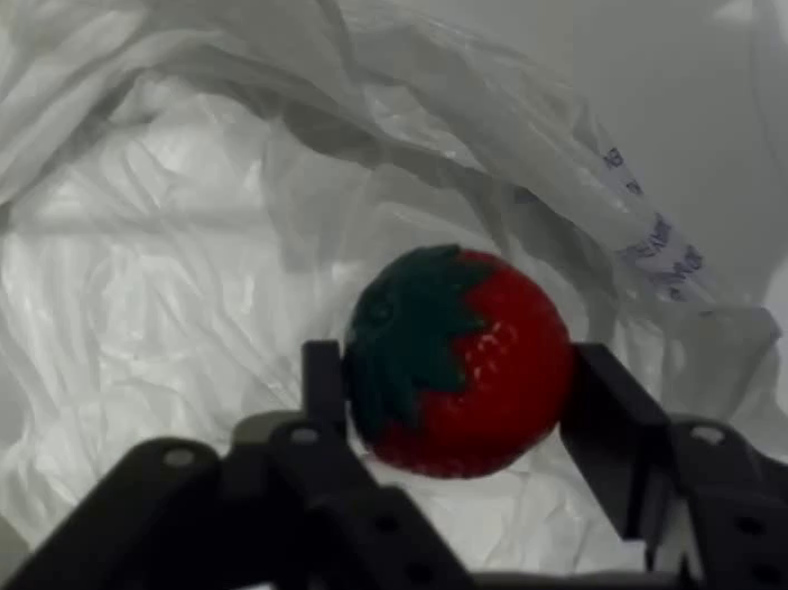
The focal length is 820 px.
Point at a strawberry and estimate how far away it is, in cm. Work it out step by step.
Location: (462, 361)
Opposite edges: (431, 475), (484, 252)
Size in the image = √((484 − 431)² + (475 − 252)²) = 229 px
Real size ≈ 4.5 cm
Distance from the camera = focal length × real size ÷ size in the image = 820 × 4.5 ÷ 229 = 16.1 cm
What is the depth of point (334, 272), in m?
0.279
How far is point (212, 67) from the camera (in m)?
0.258
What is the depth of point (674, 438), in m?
0.125
